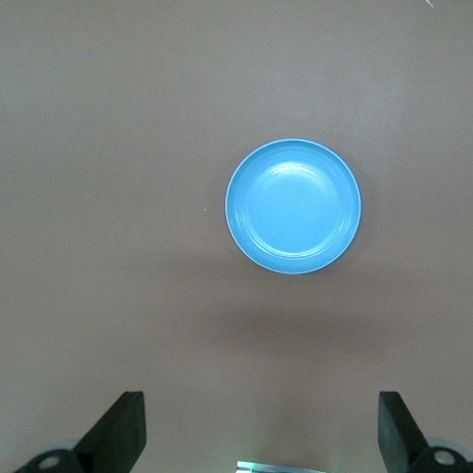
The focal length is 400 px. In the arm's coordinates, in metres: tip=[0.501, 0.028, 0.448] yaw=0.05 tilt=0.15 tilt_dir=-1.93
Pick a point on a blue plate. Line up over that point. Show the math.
Blue plate: at (293, 206)
Where the gripper would land: (299, 223)
Gap right in the image ≈ -0.009 m
Gap up in the image ≈ 0.026 m
Image right, in the arm's axes = (cos(yaw), sin(yaw)) = (cos(0.05), sin(0.05)) = (0.999, 0.050)
Image up, in the arm's axes = (-sin(yaw), cos(yaw)) = (-0.050, 0.999)
Move = gap right · image right + gap up · image up = -0.009 · (0.999, 0.050) + 0.026 · (-0.050, 0.999) = (-0.010, 0.026) m
Target = tip + move = (0.501, 0.028) + (-0.010, 0.026) = (0.491, 0.054) m
Length of the move = √((-0.010)² + 0.026²) = 0.028 m
Already lined up (within 0.02 m)? 0.028 ≥ 0.02, so no
